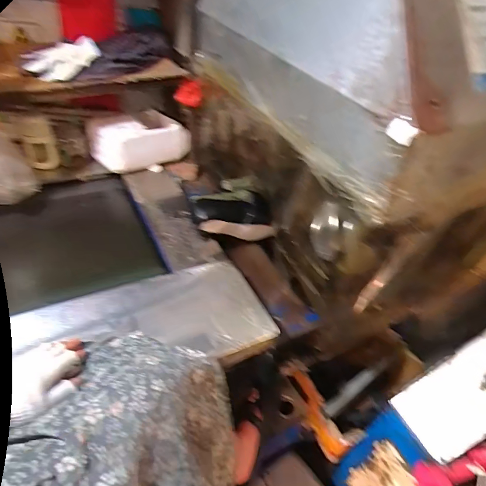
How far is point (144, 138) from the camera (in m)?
1.077
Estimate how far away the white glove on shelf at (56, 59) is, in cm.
89.2
